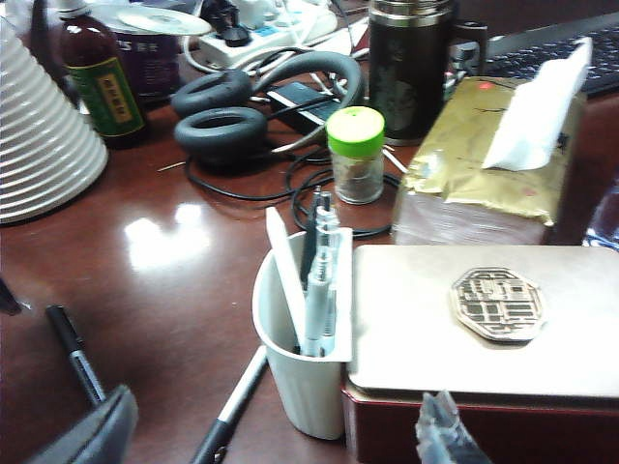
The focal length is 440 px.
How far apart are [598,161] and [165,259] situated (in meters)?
0.425

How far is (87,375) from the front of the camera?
31.5cm

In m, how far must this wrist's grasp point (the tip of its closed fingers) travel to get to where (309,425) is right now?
0.165

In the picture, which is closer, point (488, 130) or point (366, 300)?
point (366, 300)

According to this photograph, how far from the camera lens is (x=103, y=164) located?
1.637ft

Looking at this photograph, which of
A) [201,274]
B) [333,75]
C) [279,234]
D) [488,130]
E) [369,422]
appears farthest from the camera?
[333,75]

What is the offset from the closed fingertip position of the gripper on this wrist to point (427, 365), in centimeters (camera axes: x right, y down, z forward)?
(6.2, 1.9, 9.8)

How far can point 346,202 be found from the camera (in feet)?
1.412

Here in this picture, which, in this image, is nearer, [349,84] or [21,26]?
[349,84]

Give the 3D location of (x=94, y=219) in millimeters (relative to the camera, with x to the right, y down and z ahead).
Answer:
(-224, -12, 447)

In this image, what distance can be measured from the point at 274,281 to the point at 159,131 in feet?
1.253

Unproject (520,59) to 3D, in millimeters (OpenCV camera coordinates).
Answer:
(257, -216, 556)

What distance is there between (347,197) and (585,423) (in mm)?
271

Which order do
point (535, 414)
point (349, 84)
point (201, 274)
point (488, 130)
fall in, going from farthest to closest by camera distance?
point (349, 84) → point (201, 274) → point (488, 130) → point (535, 414)

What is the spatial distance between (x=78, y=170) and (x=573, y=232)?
1.585ft

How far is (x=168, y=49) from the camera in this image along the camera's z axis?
1.894 ft

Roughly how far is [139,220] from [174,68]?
268 mm

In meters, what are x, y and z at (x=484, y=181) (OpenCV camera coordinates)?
(0.113, -0.034, 0.296)

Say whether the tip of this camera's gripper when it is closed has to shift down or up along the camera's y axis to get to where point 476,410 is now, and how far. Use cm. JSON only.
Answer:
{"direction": "down", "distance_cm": 3.7}

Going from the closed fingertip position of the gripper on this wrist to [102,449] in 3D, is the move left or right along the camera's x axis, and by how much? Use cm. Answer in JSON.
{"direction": "left", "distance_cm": 3.2}

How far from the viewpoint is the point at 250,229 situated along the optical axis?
0.414 metres

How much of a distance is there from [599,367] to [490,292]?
5.6 cm

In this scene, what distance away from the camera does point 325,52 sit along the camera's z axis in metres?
0.545

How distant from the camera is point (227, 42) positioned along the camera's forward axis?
25.23 inches

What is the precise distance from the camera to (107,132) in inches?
20.33

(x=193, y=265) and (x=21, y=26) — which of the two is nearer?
(x=193, y=265)

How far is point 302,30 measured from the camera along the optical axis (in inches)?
26.22
